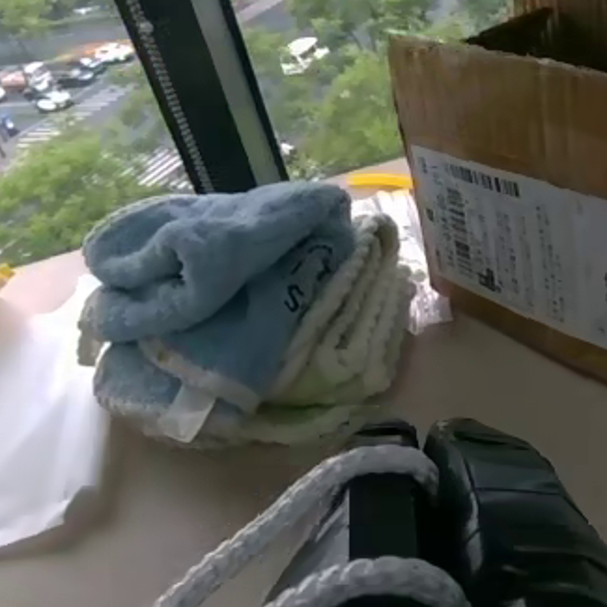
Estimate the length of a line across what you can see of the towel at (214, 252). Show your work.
True size: about 11.9 cm
Opposite edges: (99, 279), (347, 223)
Size in pixels = sqrt((347 - 99)^2 + (279 - 223)^2) = 254 px
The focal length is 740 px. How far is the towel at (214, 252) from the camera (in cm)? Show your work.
Distance = focal length * true size / size in pixels = 740 * 11.9 / 254 = 34.7 cm
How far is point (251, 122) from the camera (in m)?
0.663
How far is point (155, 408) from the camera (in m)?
0.328
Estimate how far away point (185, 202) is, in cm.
36.5
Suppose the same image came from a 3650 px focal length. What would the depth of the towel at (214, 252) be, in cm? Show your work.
Distance = focal length * true size / size in pixels = 3650 * 11.9 / 254 = 171.0 cm
